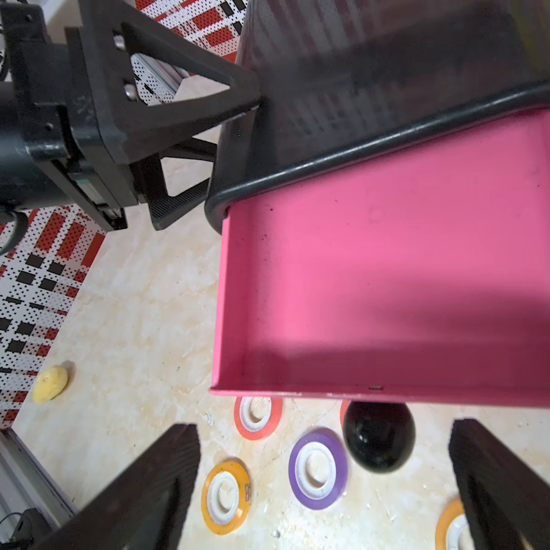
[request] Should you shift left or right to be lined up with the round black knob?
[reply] Right.
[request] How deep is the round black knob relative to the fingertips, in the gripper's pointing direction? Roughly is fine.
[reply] 1 inch.
